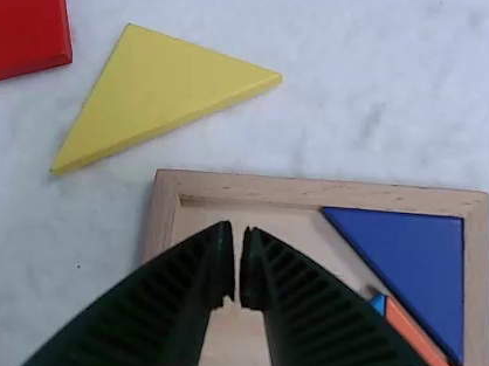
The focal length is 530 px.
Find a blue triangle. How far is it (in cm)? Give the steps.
Location: (408, 256)
Opposite edges: (390, 290), (465, 225)
Apparent size = √((465 − 390)² + (290 − 225)²) = 99 px
Physical size ≈ 3.4 cm
Distance = focal length × physical size / apparent size = 530 × 3.4 / 99 = 18.2 cm
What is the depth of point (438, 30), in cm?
20.9
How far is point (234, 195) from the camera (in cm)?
18.8
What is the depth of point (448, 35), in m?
0.208
